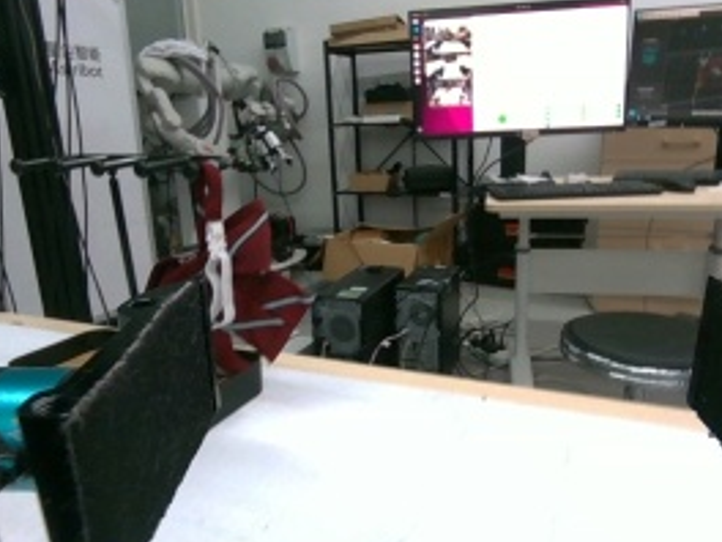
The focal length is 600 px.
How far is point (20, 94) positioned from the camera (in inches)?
53.08

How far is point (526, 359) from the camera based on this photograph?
1883mm

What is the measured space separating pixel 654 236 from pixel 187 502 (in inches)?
91.03

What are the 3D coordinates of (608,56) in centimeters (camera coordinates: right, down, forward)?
(70.8, -61.3, 167.5)

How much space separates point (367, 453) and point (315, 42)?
333.0 centimetres

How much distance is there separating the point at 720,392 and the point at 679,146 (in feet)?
8.413

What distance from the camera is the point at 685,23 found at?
1663mm

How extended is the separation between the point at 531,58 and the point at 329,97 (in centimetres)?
177.0

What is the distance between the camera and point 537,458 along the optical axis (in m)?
0.374

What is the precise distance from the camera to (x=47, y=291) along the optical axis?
1.455 m

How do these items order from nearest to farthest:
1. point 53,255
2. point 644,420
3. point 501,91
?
point 644,420 < point 53,255 < point 501,91

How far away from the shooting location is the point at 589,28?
1.666 metres

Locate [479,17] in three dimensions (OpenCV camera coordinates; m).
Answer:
(0.341, -0.721, 1.695)

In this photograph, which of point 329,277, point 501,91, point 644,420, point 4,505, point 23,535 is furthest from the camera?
point 329,277

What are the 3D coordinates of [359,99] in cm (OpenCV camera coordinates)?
(-0.4, -98.6, 346.6)

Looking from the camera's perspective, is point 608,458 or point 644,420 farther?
point 644,420

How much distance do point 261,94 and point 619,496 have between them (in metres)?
3.450

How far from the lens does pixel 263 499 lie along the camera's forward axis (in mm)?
350

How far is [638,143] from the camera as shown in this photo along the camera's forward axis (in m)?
2.359

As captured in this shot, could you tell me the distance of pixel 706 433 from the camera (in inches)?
15.25

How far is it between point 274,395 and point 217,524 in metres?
0.158

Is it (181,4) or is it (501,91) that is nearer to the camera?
(501,91)

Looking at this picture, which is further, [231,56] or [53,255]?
[231,56]
